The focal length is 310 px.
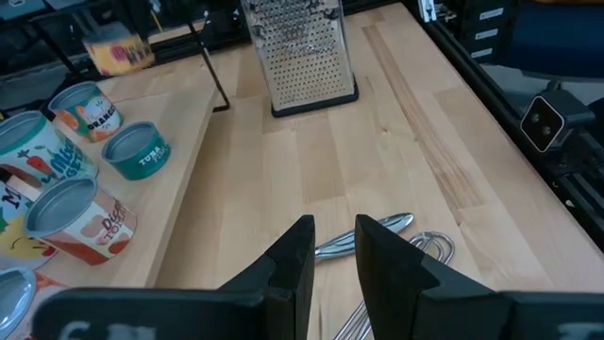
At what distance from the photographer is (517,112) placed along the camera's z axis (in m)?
0.345

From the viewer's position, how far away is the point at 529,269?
0.797ft

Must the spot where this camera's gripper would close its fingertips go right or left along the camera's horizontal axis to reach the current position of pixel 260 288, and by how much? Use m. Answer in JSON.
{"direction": "left", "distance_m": 0.019}

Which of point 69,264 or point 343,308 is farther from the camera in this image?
point 69,264

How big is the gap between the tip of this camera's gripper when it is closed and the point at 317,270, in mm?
185

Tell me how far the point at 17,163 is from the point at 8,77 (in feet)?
14.876

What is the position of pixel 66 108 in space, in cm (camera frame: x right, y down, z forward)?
(-30.2, -8.3, 38.3)

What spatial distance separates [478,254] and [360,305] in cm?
11.0

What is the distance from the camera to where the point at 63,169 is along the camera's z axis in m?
0.331

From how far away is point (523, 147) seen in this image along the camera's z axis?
318 millimetres

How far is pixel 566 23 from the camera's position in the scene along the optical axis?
0.918m

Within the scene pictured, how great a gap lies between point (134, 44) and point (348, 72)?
25.3cm

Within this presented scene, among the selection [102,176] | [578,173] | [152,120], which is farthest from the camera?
[152,120]

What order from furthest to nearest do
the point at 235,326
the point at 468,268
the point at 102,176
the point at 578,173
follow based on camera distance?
the point at 102,176, the point at 578,173, the point at 468,268, the point at 235,326

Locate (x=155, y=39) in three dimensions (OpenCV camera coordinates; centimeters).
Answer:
(-35.6, -31.9, 72.0)

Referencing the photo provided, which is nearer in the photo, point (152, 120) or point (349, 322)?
point (349, 322)

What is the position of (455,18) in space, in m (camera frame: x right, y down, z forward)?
(0.315, -0.325, 0.635)

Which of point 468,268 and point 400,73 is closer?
point 468,268

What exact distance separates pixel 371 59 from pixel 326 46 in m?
0.144

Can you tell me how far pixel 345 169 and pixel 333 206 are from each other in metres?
0.051

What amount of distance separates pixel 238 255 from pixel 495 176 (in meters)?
0.271

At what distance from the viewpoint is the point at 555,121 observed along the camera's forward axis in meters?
0.273

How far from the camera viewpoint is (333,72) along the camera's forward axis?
40.1 centimetres

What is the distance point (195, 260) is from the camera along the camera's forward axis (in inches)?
12.44

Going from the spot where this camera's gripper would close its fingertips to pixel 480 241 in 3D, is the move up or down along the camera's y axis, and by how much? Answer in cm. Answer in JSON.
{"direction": "down", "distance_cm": 4.0}

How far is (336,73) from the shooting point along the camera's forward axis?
0.402 m

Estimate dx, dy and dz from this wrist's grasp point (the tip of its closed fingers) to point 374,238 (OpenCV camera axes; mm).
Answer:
(9, -1, -25)
